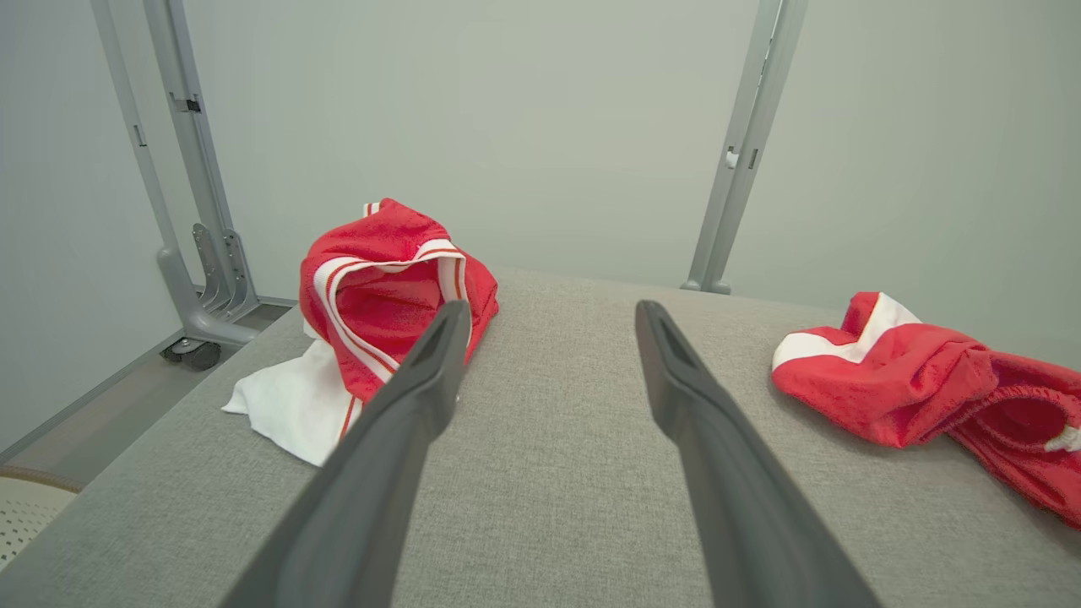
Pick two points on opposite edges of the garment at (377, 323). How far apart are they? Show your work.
True size ≈ 18.1 cm
Opposite edges: (301, 457), (436, 223)
Size in the image = sqrt((436 - 301)^2 + (457 - 223)^2) = 270 px
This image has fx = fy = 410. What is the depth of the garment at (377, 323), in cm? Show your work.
Depth = focal length * true size / size in the image = 410 * 18.1 / 270 = 27.5 cm
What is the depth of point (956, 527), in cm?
23.8
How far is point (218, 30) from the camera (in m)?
0.705
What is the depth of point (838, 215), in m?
0.748
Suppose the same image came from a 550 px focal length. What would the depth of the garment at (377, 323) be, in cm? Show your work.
Depth = focal length * true size / size in the image = 550 * 18.1 / 270 = 36.9 cm
